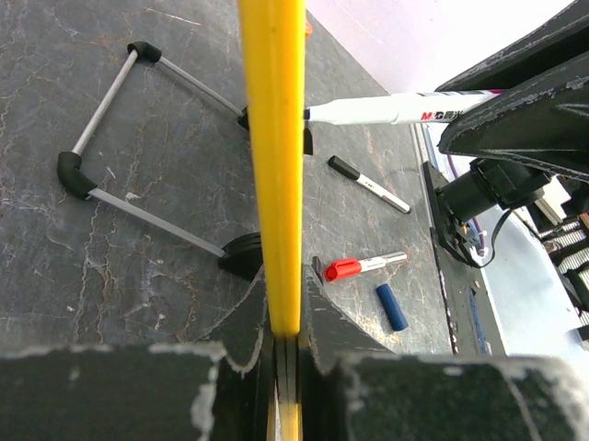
**Distance between the spot at pixel (488, 87) and the red-capped marker at (362, 267) please
Measure in meters. Tell me briefly.**
~0.216 m

**Looking at this photo, what's the depth of the red-capped marker at (362, 267) (meters)? Tell me briefly.**
I'd say 0.338 m.

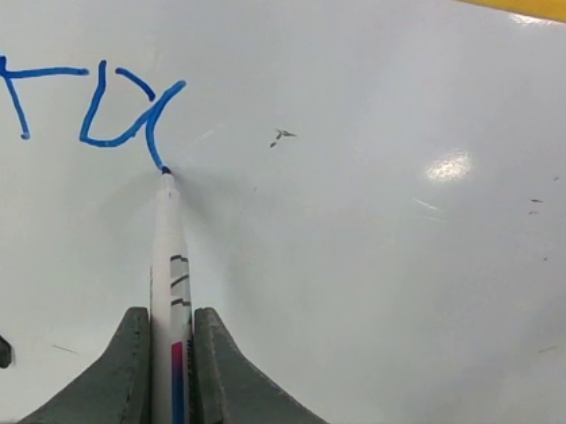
**Distance between the board at (450, 278) and the white marker at (168, 245) please
Measure in meters. Tell me briefly.**
~0.092 m

**Looking at this photo, what's the depth of the spot at pixel (314, 241) (meters)? Tell me briefly.**
I'd say 0.189 m.

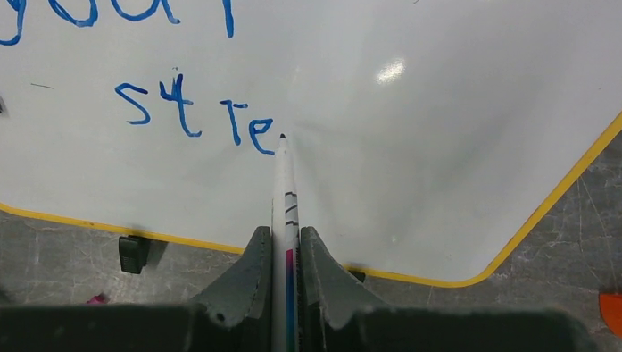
**Distance between the spot at pixel (347, 289) and the white marker at (285, 189) please
Measure in meters. Tell me briefly.**
~0.069 m

**Looking at this photo, what's the depth of the spot at pixel (454, 30) (meters)? Tell me briefly.**
I'd say 0.162 m.

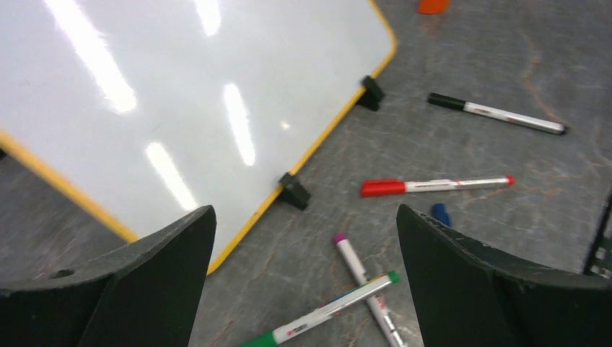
**Distance between the red-capped marker at (433, 185) and the black-capped marker at (499, 118) please
Measure in meters. Tell me briefly.**
~0.124 m

**Looking at this photo, what's the depth of the purple-capped marker at (358, 271) (meters)? Tell me briefly.**
I'd say 0.246 m.

